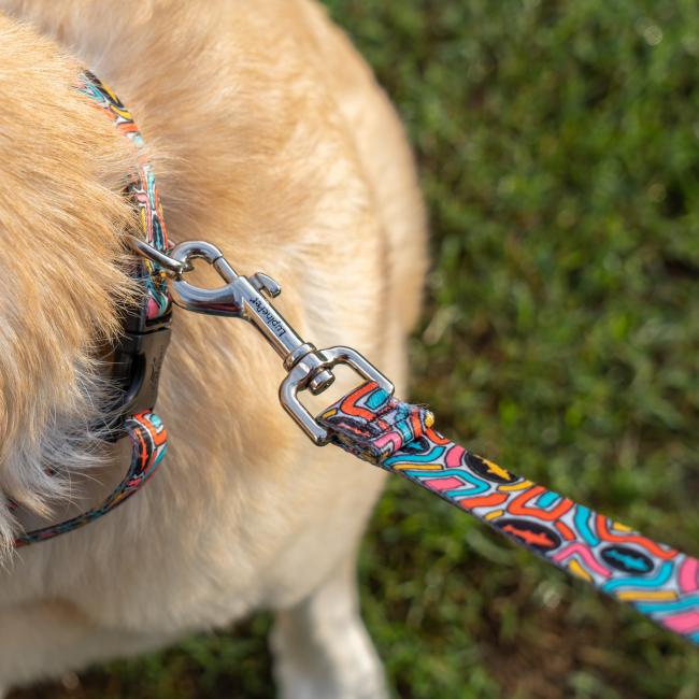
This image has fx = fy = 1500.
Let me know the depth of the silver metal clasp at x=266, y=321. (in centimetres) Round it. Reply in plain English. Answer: The silver metal clasp at x=266, y=321 appears at a camera distance of 47 cm.
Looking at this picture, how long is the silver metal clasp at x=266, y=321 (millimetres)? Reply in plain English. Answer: The physical length of the silver metal clasp at x=266, y=321 comes to roughly 93 mm.
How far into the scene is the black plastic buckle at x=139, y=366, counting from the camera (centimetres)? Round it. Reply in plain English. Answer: From the lens, the black plastic buckle at x=139, y=366 is about 48 cm away.
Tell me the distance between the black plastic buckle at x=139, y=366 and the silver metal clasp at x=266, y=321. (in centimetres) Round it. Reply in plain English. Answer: A string stretched from the black plastic buckle at x=139, y=366 to the silver metal clasp at x=266, y=321 would measure 5 cm.
